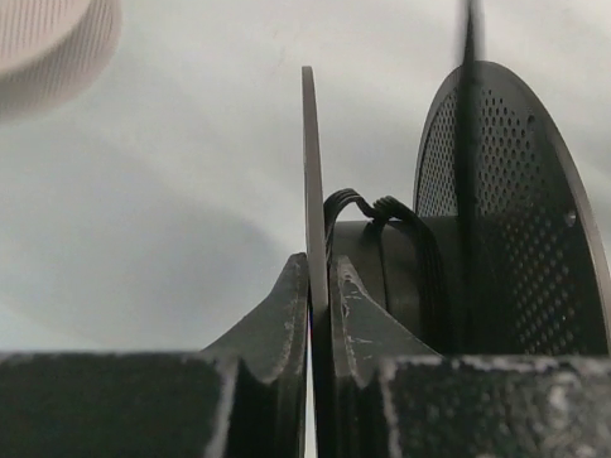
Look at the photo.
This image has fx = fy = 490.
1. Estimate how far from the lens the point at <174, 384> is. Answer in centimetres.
3.4 cm
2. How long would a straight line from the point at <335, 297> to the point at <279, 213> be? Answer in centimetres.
31.0 cm
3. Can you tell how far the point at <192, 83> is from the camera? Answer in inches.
17.3 in
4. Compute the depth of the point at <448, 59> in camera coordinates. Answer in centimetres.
46.2 cm
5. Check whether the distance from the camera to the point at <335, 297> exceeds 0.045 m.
Yes
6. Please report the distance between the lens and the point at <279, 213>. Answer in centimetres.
41.6 cm
